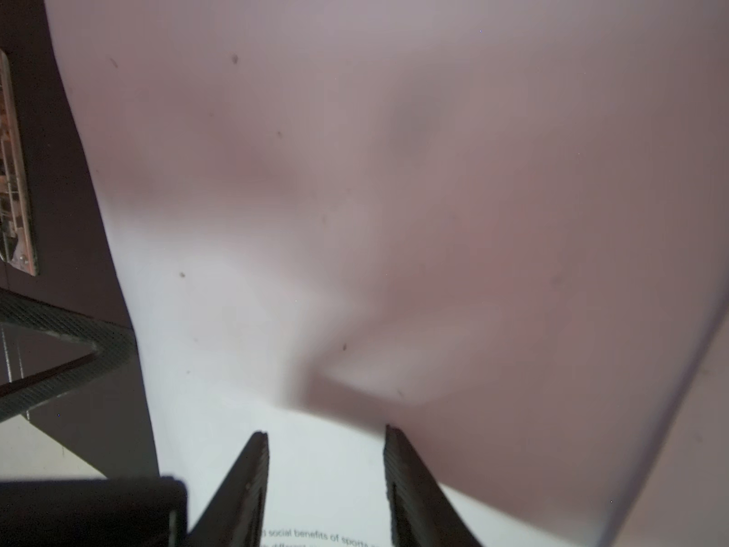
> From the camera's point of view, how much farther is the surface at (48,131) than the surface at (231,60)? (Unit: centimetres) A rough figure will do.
3 centimetres
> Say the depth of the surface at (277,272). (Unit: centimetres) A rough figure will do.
10 centimetres
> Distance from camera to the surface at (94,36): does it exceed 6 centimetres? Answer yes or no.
yes
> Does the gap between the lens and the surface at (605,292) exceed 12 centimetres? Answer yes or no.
no
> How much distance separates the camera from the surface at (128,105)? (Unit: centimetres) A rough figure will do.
10 centimetres
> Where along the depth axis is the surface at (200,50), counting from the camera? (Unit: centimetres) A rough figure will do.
9 centimetres
